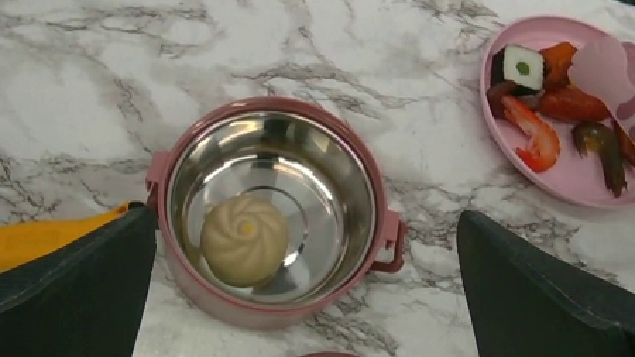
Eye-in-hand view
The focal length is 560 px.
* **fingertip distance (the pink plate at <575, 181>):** 0.40 metres.
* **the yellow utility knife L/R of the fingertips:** Left.
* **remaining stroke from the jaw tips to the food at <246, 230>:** 0.11 metres.
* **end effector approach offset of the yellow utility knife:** 0.09 metres.
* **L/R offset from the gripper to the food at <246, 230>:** 0.05 metres to the left.
